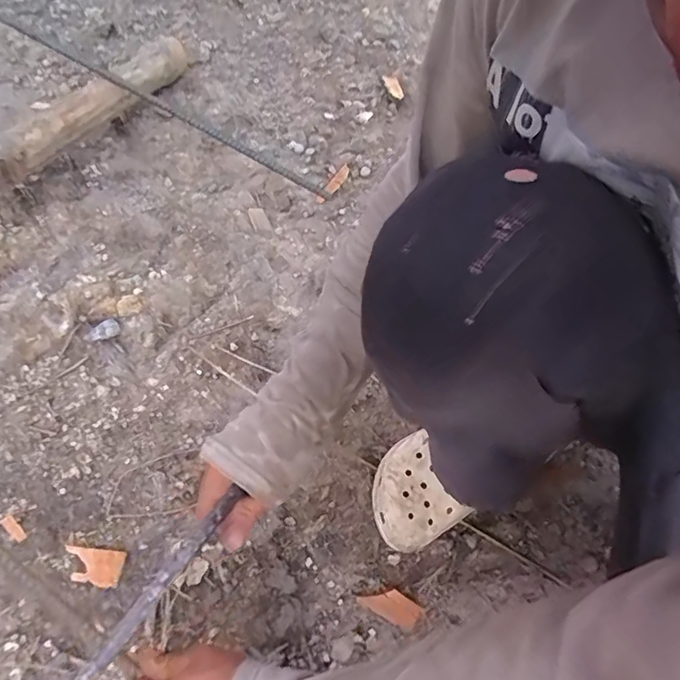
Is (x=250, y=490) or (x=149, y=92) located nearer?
(x=250, y=490)

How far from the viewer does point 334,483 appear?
0.590m

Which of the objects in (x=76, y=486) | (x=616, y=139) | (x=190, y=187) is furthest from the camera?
(x=190, y=187)

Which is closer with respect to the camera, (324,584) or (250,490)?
(250,490)

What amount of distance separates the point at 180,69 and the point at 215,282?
0.347 m

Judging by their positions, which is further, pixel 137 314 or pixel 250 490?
pixel 137 314

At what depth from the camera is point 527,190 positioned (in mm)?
228

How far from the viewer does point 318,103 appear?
2.620 feet

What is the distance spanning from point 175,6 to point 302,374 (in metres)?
0.764

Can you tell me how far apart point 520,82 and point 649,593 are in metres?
0.270

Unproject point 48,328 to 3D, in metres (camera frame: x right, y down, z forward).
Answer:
(-0.336, -0.013, 0.583)

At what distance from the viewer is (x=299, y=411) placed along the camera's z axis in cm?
41.7

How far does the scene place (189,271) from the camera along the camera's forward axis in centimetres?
64.2

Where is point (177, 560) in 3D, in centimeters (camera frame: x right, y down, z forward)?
(-11.1, 15.0, 34.5)

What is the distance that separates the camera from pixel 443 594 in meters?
0.584

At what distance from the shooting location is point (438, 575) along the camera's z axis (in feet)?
1.934

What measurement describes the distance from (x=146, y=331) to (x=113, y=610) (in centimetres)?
29.5

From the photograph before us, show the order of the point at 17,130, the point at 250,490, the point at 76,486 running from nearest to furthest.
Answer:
the point at 250,490 < the point at 76,486 < the point at 17,130

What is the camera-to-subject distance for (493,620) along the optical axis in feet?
1.023

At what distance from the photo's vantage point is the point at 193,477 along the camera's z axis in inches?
21.91

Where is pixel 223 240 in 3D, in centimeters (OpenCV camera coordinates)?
(-15.8, -13.4, 68.3)

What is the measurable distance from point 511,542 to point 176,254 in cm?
54.6
